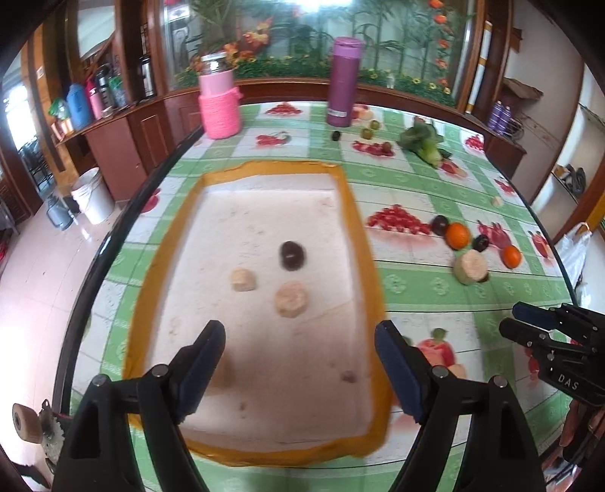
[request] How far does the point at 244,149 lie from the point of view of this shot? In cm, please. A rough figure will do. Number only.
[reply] 38
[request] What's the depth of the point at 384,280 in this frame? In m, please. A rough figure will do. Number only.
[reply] 0.22
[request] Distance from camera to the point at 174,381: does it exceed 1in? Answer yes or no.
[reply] Yes.
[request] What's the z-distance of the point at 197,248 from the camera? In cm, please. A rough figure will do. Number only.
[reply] 24
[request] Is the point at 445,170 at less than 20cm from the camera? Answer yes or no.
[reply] No.
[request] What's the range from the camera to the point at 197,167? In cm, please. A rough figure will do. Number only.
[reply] 34
